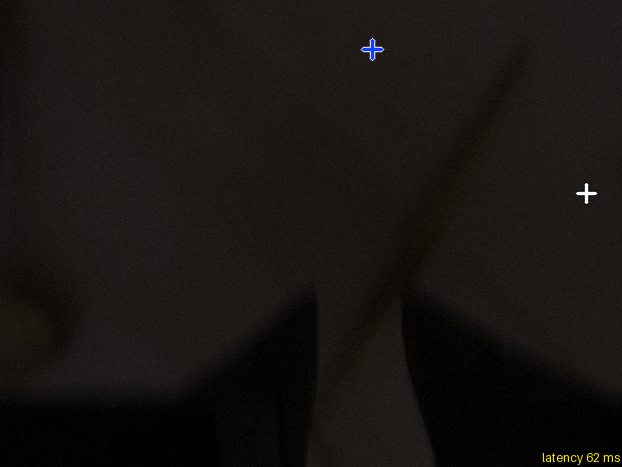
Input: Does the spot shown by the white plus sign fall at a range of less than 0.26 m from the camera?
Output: yes
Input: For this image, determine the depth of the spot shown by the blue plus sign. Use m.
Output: 0.115 m
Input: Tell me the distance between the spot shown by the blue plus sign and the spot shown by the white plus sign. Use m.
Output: 0.075 m
